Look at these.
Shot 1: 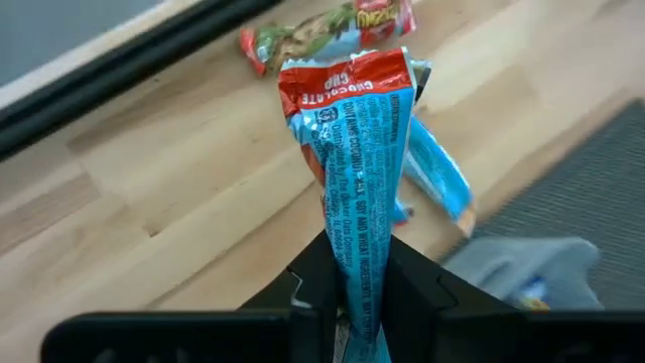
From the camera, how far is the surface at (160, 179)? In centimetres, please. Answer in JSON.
{"answer_cm": 23.3}

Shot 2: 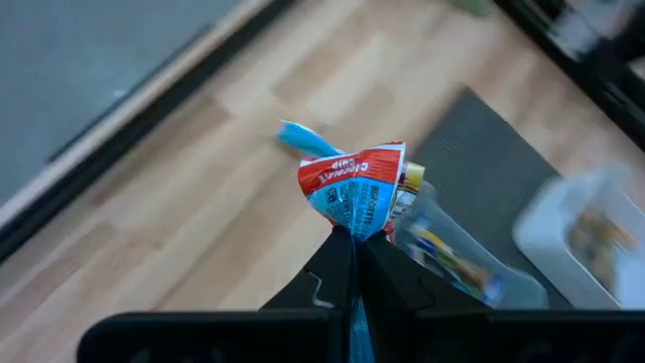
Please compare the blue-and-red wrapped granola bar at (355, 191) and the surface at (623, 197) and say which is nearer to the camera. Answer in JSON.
{"answer": "blue-and-red wrapped granola bar at (355, 191)"}

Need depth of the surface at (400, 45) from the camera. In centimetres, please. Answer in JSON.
{"answer_cm": 43.7}

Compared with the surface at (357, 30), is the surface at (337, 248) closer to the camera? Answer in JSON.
{"answer": true}

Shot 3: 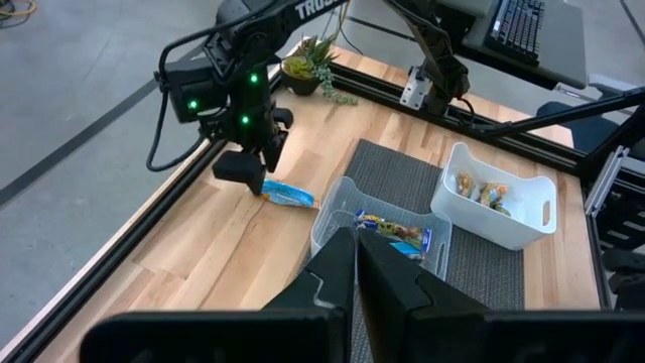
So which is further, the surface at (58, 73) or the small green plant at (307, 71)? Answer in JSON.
{"answer": "surface at (58, 73)"}

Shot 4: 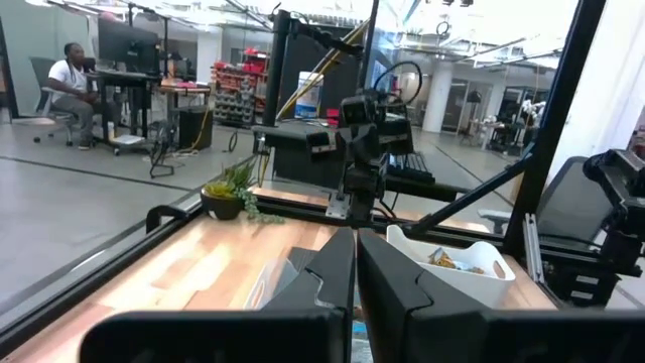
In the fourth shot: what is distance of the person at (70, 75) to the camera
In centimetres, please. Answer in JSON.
{"answer_cm": 326.4}

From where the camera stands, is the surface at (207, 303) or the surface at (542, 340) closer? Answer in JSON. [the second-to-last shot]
{"answer": "surface at (542, 340)"}

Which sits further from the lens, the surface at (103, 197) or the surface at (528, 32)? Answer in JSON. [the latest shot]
{"answer": "surface at (528, 32)"}

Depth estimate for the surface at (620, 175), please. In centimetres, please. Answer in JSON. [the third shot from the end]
{"answer_cm": 38.8}

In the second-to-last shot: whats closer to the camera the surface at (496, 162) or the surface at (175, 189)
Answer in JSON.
{"answer": "surface at (175, 189)"}

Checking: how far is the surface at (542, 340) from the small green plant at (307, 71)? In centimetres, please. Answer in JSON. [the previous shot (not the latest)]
{"answer_cm": 73.7}

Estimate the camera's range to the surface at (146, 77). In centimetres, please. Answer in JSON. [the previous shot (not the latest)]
{"answer_cm": 201.4}

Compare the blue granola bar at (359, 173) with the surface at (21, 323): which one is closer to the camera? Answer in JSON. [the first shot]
{"answer": "blue granola bar at (359, 173)"}

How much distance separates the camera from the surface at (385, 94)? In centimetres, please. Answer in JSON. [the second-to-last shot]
{"answer_cm": 79.7}

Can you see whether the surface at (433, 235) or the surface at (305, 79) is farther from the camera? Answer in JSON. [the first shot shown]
{"answer": "surface at (433, 235)"}

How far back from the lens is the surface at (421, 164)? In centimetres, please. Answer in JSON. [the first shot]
{"answer_cm": 24.2}

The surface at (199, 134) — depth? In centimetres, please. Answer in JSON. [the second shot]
{"answer_cm": 36.8}

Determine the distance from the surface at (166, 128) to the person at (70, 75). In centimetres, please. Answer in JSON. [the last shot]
{"answer_cm": 106.8}

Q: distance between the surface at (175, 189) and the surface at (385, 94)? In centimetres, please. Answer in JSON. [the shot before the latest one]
{"answer_cm": 52.4}

